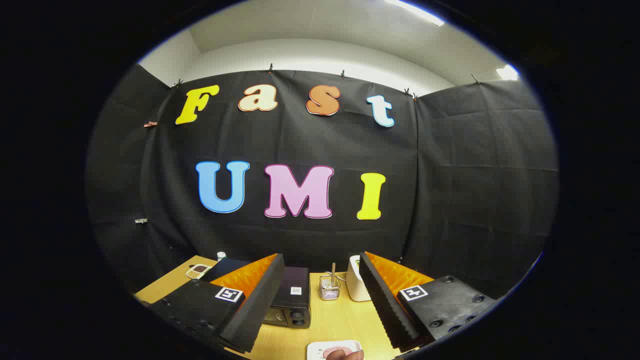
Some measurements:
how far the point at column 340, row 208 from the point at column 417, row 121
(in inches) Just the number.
34.7
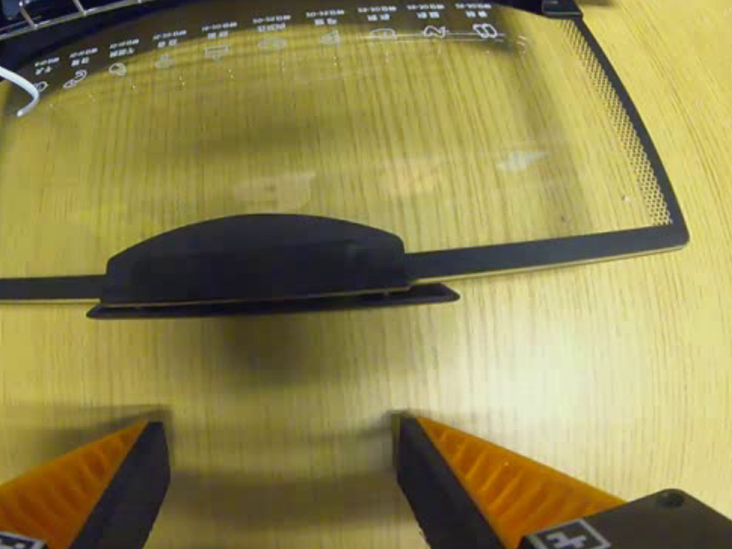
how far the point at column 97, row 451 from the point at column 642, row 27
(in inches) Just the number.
13.0
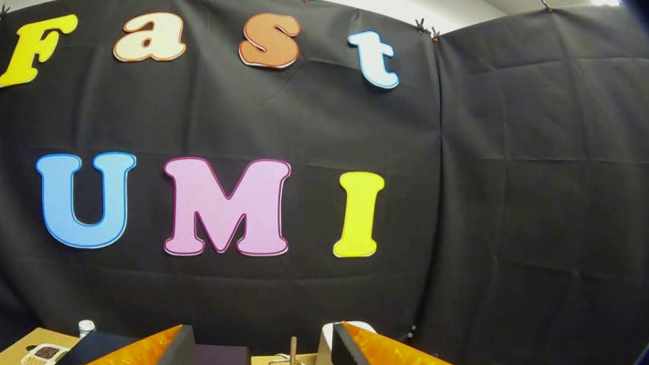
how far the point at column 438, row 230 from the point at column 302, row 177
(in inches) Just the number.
21.9
